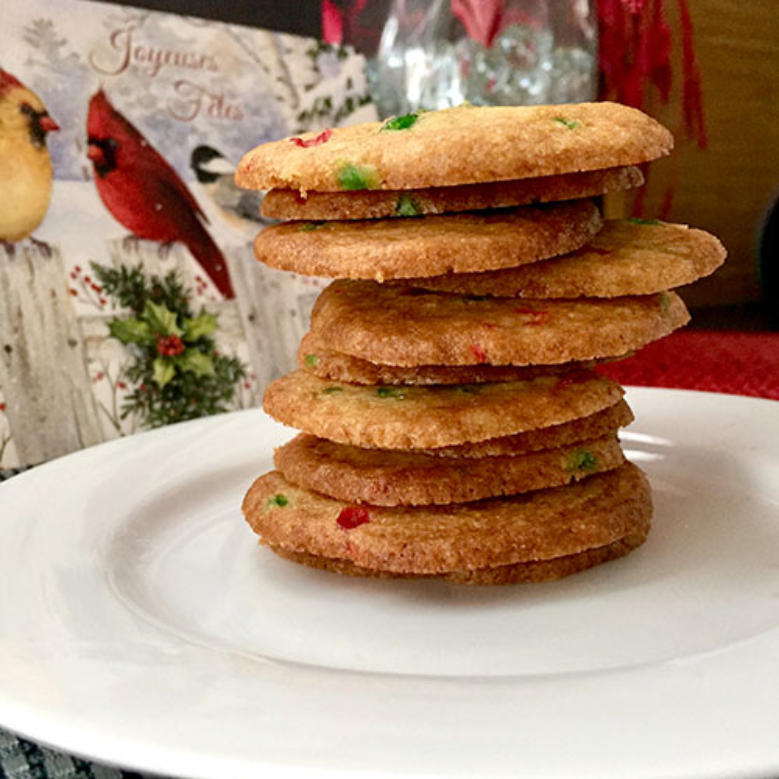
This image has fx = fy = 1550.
The stack of cookies: how wide in meters?
Answer: 0.074 meters.
Please tell me the depth of the cookie at pixel (457, 147) as seen from the camera. Give it in meters.
Answer: 0.223 meters.
Estimate the actual length of the cookie at pixel (457, 147). Give it in meters.
Answer: 0.063 meters.
What is the distance between the camera and the stack of cookies in meters?
Answer: 0.231 meters.
